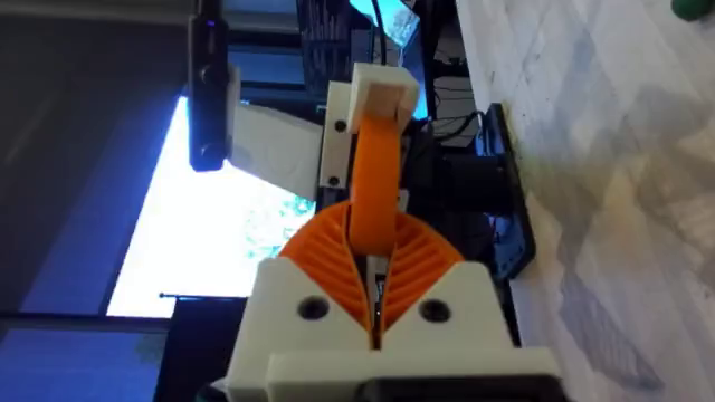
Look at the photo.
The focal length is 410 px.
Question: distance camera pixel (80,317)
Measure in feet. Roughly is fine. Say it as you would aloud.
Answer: eight feet

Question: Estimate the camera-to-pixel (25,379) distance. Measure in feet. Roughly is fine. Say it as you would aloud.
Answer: seven feet

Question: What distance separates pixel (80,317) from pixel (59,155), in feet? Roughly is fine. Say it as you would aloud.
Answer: four feet

